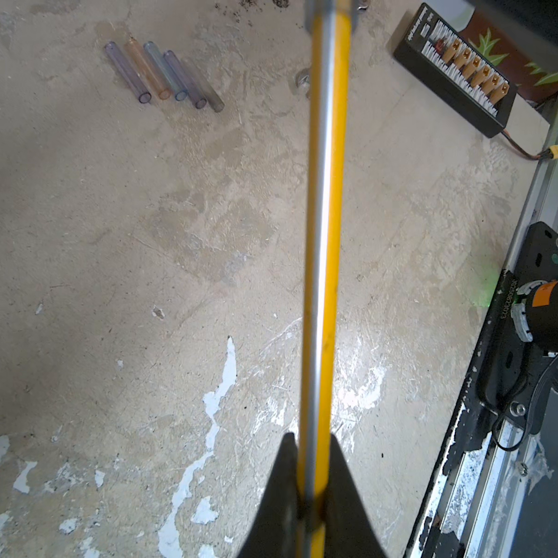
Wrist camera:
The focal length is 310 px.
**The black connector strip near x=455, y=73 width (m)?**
0.069 m

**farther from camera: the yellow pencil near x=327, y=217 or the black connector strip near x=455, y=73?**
The black connector strip

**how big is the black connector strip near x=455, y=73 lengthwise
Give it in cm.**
14.3 cm

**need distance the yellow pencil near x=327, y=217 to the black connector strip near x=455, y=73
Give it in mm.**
369 mm

